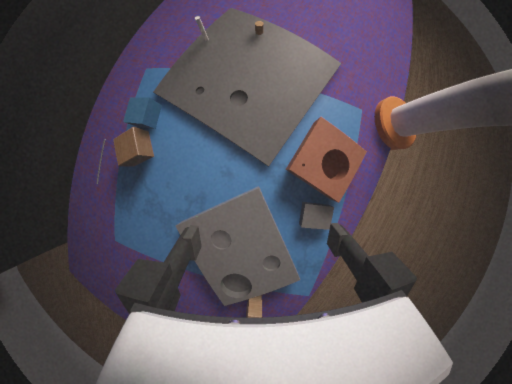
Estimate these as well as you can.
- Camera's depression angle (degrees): 83 deg
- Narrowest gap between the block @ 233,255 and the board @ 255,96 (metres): 0.030m
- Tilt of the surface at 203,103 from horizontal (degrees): 0 deg
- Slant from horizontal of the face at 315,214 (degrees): 0 deg
